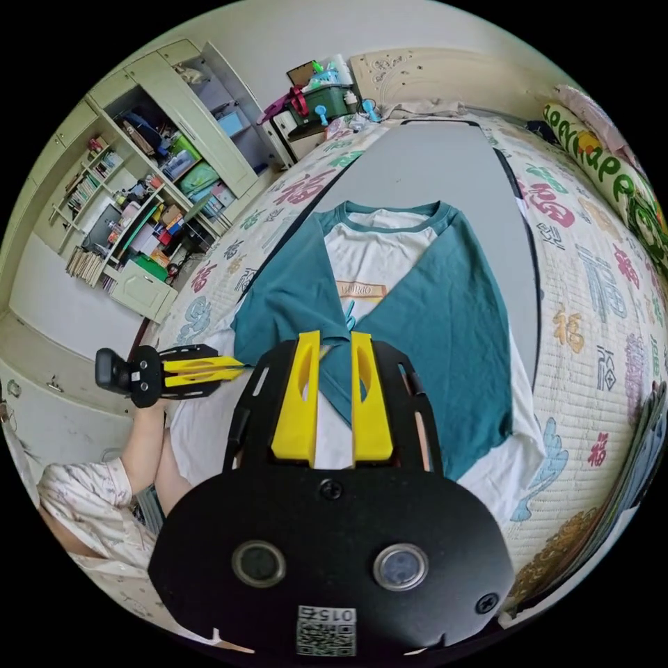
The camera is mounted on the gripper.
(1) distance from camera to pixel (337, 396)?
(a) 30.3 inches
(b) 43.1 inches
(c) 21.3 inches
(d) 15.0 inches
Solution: (d) 15.0 inches
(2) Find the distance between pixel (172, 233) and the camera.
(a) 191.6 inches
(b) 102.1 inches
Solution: (b) 102.1 inches
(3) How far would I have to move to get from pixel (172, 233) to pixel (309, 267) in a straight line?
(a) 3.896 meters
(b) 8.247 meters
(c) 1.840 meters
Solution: (a) 3.896 meters
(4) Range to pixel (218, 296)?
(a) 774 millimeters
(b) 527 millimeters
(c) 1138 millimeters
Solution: (a) 774 millimeters
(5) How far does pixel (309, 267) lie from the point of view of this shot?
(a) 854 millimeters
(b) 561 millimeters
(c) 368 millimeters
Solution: (b) 561 millimeters
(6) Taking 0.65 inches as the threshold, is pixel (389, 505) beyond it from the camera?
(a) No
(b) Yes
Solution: (b) Yes
